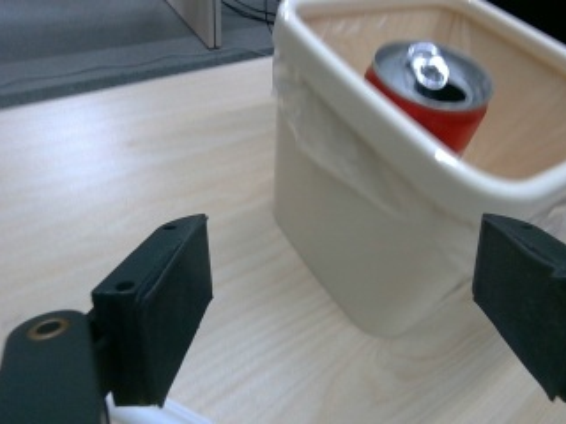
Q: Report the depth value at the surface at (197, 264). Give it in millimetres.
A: about 91 mm
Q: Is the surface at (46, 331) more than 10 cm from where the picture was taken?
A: no
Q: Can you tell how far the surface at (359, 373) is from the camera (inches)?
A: about 9.1 in
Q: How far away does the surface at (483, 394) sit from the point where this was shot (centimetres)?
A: about 22.8 cm
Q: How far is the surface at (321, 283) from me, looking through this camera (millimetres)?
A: about 266 mm
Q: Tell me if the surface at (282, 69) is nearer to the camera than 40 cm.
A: yes
